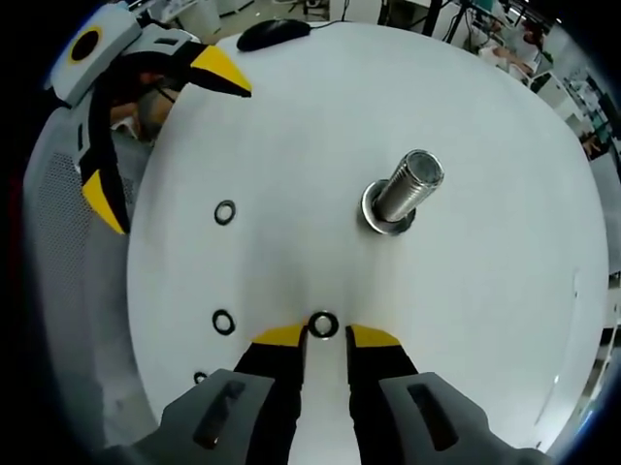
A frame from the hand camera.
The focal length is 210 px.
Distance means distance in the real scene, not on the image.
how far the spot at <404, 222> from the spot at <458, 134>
0.131m
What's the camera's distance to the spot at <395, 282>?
0.128m
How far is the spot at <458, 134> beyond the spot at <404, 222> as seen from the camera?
0.032m
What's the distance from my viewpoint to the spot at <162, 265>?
0.135m
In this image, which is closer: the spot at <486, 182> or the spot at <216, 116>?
the spot at <486, 182>
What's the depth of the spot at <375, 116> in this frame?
0.154m
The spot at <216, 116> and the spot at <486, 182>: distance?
0.270m
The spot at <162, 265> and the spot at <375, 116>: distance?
0.223m
